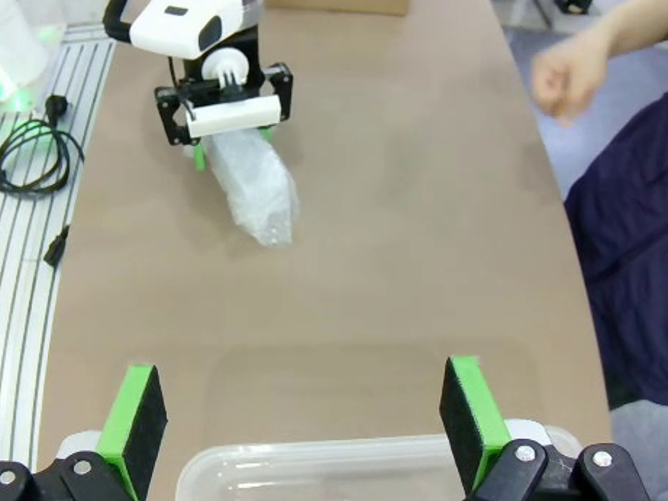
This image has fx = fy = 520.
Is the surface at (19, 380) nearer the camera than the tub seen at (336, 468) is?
no
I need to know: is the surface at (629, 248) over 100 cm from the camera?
no
